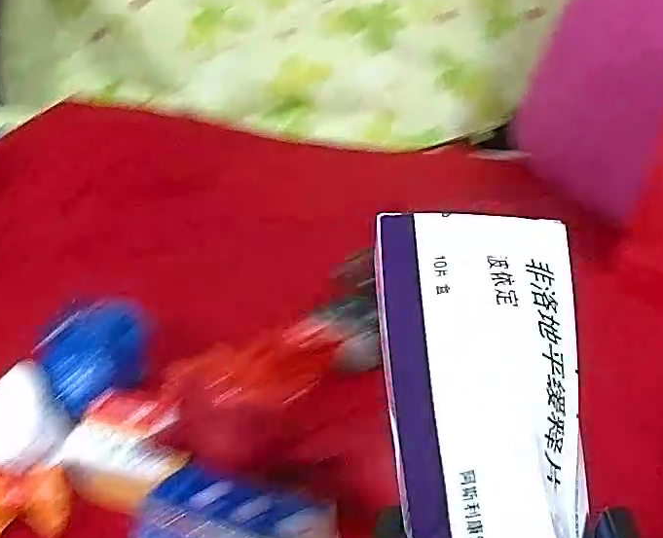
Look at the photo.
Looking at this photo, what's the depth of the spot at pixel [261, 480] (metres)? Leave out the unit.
0.262
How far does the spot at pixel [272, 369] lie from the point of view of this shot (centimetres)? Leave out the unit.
34.3
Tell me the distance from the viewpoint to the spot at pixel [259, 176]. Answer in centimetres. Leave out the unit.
66.9
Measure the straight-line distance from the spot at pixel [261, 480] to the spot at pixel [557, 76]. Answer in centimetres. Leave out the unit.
56.9
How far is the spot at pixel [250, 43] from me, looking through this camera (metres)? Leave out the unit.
0.853
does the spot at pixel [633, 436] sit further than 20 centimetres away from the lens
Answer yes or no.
yes
